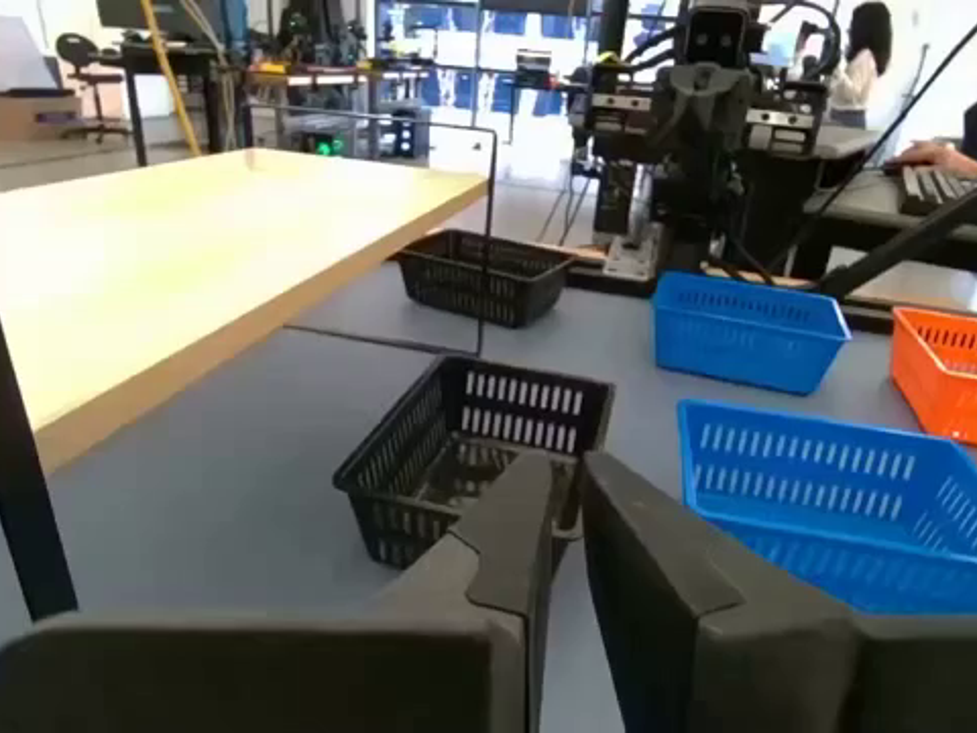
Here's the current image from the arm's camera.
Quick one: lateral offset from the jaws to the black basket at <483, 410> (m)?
0.022 m left, roughly.
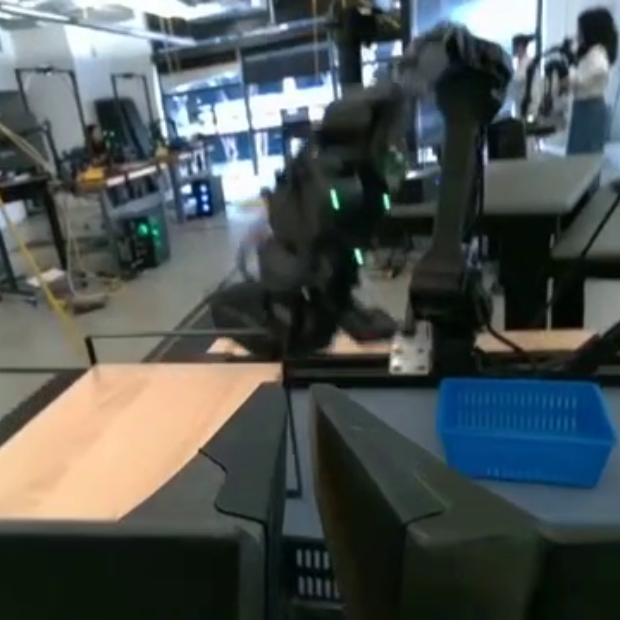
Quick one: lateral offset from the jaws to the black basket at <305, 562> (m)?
0.037 m right, roughly.
